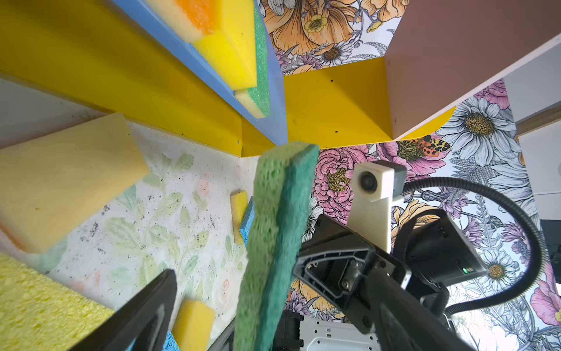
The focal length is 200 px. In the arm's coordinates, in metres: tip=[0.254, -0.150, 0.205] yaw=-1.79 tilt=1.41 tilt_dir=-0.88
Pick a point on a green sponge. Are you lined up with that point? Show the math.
Green sponge: pixel (254, 98)
Where the gripper would land, going straight down: (0, 279)
Gap right in the picture ≈ 0.045 m
Gap up in the picture ≈ 0.156 m
Picture right, in the arm's axes = (cos(yaw), sin(yaw)) = (cos(-1.79), sin(-1.79)) = (-0.217, -0.976)
Picture up, in the arm's axes = (-sin(yaw), cos(yaw)) = (0.976, -0.217)
Move = gap right * picture right + gap up * picture up = 0.045 * (-0.217, -0.976) + 0.156 * (0.976, -0.217) = (0.142, -0.078) m
Target = tip + move = (0.254, -0.150) + (0.142, -0.078) = (0.396, -0.228) m
Distance to move = sqrt(0.142^2 + (-0.078)^2) = 0.162 m
Lined up (within 0.02 m)? 0.162 >= 0.02, so no
